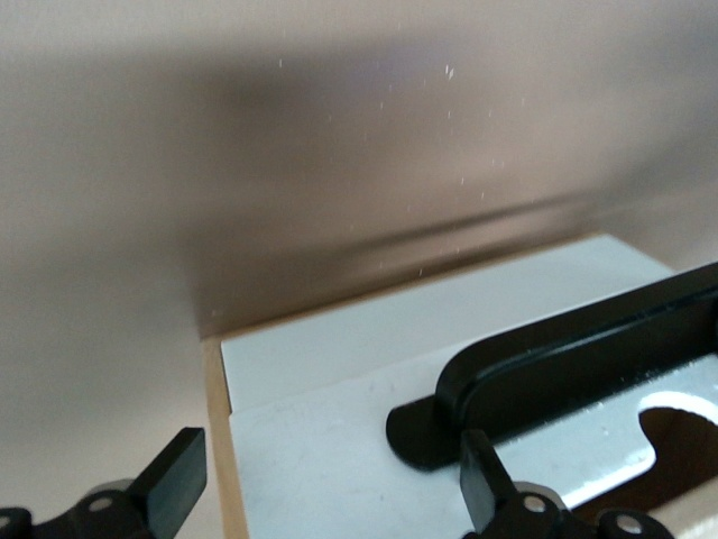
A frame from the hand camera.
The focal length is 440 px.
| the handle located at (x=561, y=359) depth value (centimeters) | 20 |
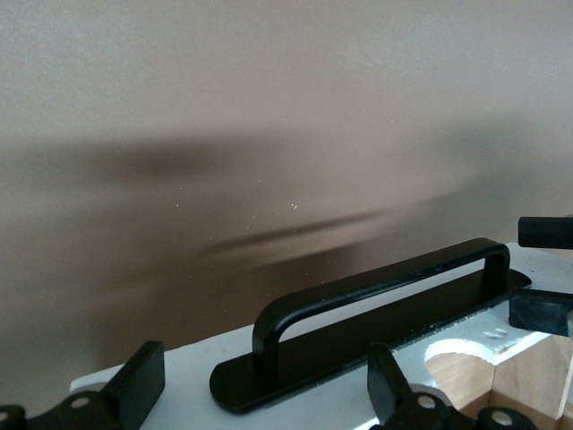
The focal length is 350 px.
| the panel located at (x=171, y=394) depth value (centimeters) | 15 |
